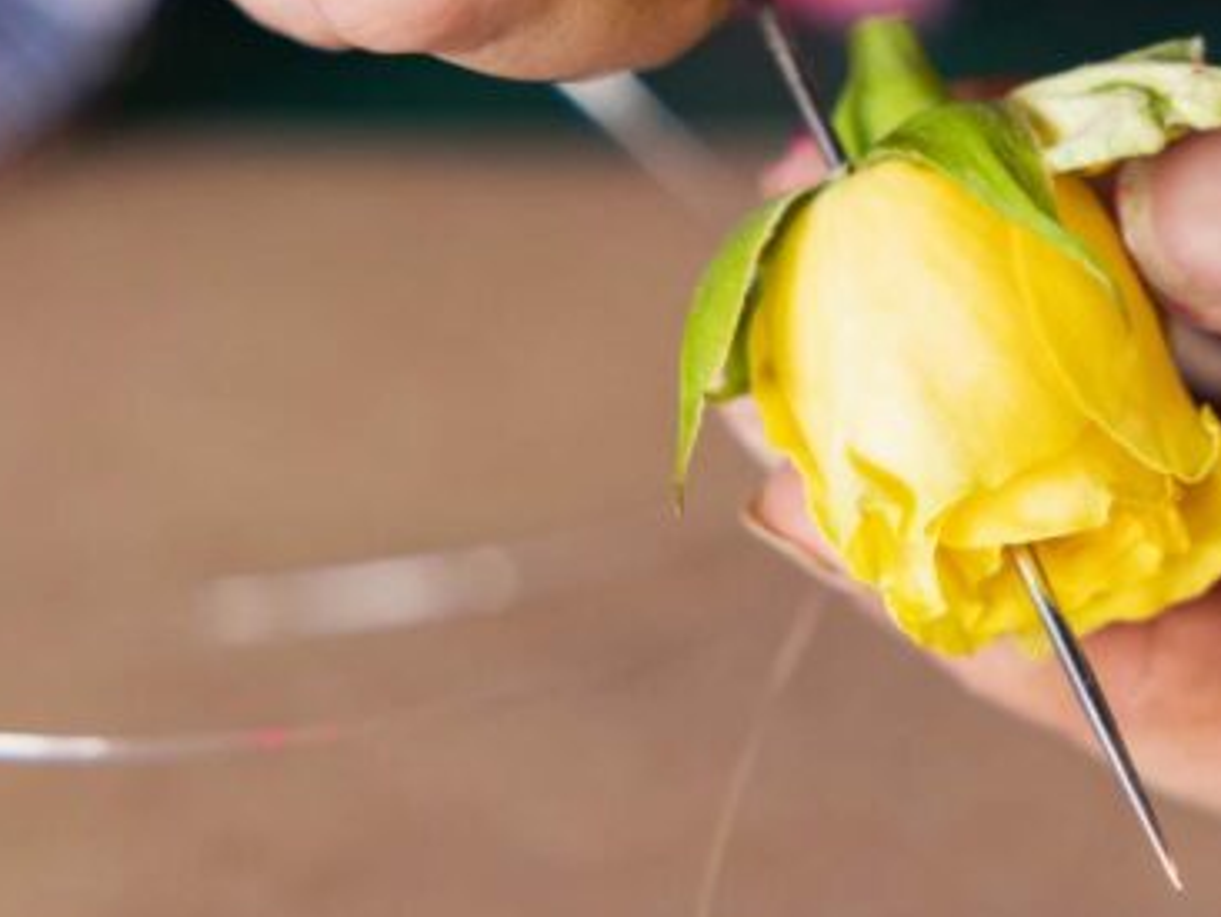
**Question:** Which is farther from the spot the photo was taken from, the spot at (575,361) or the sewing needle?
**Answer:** spot at (575,361)

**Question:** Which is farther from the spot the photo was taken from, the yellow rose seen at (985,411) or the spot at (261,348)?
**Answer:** spot at (261,348)

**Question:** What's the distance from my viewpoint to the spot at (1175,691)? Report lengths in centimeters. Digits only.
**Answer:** 36.1

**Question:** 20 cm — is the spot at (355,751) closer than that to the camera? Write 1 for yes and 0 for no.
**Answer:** 0

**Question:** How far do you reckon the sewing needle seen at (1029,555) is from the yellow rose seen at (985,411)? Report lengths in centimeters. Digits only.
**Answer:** 1.8

